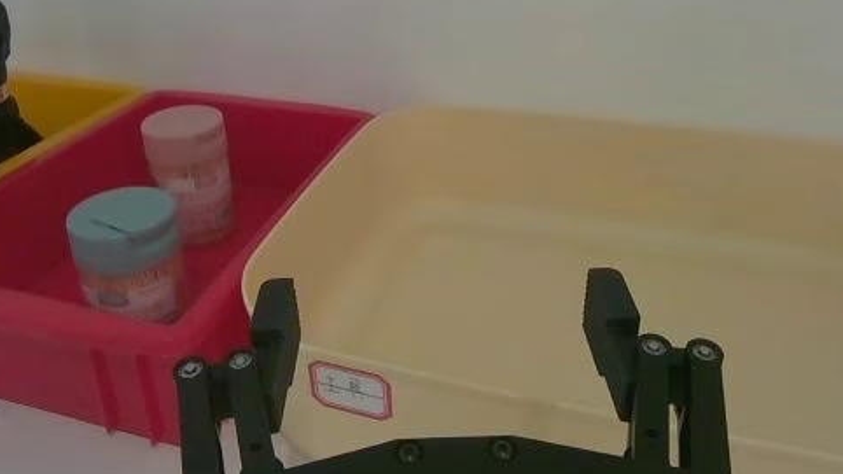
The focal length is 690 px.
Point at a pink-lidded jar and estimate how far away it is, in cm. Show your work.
Position in the image: (184, 137)
Edge pixels: (179, 105), (201, 242)
Size in the image = √((201 - 179)² + (242 - 105)²) = 139 px
Physical size ≈ 8.7 cm
Distance from the camera = focal length × physical size / size in the image = 690 × 8.7 / 139 = 43.2 cm
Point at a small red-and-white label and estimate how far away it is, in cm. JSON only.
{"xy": [343, 389], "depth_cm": 24.1}
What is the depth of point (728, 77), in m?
0.415
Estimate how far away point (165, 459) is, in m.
0.298
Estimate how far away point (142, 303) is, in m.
0.320
